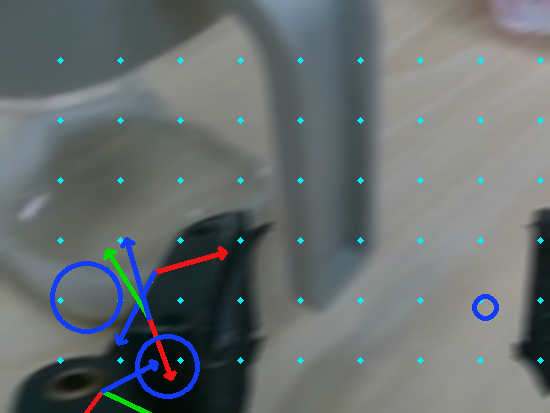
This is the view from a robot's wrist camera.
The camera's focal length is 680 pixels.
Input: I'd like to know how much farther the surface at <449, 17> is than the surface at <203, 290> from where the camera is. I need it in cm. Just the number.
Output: 17.7
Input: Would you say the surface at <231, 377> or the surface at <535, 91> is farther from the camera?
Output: surface at <535, 91>
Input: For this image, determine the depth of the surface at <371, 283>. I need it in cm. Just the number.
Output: 17.0
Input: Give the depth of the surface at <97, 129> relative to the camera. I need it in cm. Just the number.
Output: 21.4
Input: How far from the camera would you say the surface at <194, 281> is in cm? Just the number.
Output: 8.1
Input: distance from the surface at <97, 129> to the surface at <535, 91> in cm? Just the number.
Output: 14.4
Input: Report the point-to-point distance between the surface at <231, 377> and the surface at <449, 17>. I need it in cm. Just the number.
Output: 21.1
